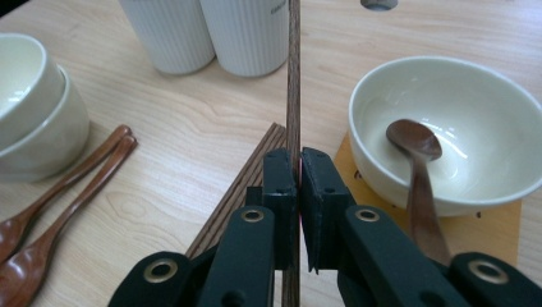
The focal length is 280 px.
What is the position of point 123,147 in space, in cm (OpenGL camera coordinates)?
(-14.3, 0.5, -26.9)

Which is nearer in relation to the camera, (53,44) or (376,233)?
(376,233)

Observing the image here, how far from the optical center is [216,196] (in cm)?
23.8

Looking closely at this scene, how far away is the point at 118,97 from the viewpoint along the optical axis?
12.57 inches

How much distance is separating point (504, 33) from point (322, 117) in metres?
0.245

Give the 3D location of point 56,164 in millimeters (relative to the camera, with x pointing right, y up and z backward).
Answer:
(-192, -10, -248)

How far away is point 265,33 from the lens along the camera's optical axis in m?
0.269

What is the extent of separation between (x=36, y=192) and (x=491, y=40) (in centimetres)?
50.4

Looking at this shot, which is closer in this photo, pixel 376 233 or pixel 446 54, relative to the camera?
pixel 376 233

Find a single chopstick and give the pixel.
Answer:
[292,77]

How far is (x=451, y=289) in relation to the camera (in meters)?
0.049

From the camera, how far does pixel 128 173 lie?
10.22 inches

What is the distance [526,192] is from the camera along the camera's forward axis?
0.146 meters

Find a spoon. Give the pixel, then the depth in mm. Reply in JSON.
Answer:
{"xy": [417, 159], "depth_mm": 171}

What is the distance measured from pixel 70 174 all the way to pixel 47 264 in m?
0.079

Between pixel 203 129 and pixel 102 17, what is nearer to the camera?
pixel 203 129

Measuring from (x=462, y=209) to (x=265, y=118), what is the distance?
0.183 m

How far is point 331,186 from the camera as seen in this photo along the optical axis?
3.09 inches

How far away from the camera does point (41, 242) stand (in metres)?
0.218
